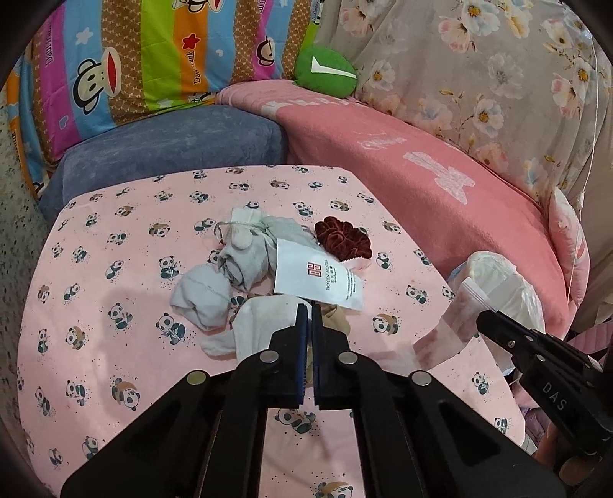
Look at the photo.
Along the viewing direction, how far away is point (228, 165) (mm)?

Approx. 606 millimeters.

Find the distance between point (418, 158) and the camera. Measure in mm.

Approx. 596 millimeters.

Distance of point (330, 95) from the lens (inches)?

Approx. 40.4 inches.

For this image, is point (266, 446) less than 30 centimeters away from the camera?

Yes.

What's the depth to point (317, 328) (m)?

Approx. 0.101 meters.

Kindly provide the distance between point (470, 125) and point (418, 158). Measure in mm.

Approx. 536 millimeters.

